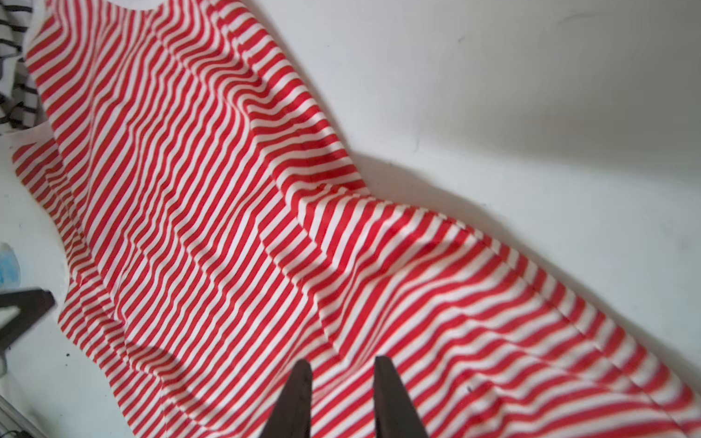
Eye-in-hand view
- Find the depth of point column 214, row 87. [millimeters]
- 194 mm.
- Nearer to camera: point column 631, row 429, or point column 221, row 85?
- Point column 631, row 429.
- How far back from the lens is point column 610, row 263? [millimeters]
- 145 mm.
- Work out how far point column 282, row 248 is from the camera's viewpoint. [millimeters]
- 208 mm.
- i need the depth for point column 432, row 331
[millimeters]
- 173 mm.
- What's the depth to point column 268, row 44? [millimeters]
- 185 mm.
